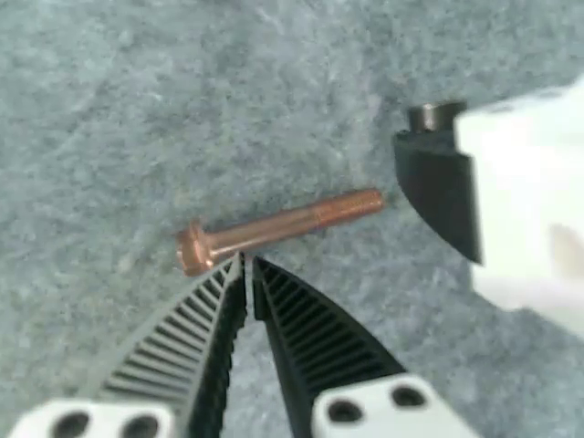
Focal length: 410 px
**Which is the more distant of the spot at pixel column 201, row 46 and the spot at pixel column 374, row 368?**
spot at pixel column 201, row 46

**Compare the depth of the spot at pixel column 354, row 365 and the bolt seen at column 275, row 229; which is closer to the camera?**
spot at pixel column 354, row 365

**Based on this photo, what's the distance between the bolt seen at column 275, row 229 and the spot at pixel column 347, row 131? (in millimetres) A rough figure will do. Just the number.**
47

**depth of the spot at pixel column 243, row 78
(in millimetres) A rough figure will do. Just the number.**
152

